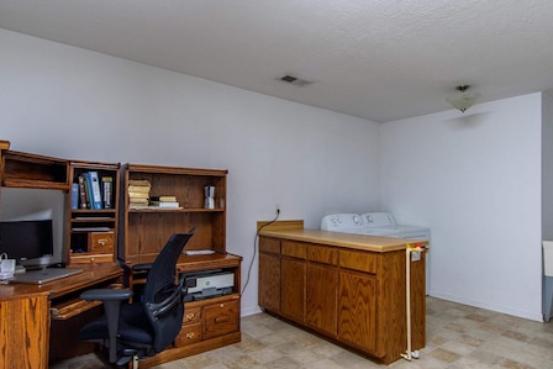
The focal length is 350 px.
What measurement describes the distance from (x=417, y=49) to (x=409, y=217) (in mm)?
2790

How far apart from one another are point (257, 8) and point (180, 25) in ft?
1.99

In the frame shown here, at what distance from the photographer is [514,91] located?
3637 mm

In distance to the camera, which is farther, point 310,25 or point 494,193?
point 494,193

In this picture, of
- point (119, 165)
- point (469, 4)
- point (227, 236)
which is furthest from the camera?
point (227, 236)

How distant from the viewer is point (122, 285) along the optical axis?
9.25 ft

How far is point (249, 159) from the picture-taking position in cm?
394

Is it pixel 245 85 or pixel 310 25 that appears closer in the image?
pixel 310 25

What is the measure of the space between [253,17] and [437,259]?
3765mm

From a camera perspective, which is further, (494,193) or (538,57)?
(494,193)

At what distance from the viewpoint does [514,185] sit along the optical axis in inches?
148

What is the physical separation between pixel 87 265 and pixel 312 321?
6.27 ft

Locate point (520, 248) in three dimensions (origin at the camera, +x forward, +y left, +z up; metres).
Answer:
(3.70, -2.70, -0.71)

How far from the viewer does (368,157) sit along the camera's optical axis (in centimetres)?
518

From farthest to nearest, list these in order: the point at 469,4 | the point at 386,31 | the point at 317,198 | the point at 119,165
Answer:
the point at 317,198, the point at 119,165, the point at 386,31, the point at 469,4

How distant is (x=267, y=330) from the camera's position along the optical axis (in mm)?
3439

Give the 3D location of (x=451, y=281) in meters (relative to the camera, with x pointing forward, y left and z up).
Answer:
(4.36, -2.25, -1.25)

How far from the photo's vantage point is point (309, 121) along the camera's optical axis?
4472 mm

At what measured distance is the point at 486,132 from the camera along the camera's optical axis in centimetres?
406

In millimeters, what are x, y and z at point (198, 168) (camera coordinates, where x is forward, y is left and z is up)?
(3521, 749, 153)

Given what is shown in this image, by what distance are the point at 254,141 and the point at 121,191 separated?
1.48 m

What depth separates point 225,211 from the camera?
336 centimetres

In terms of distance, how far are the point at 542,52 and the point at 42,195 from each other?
13.2ft
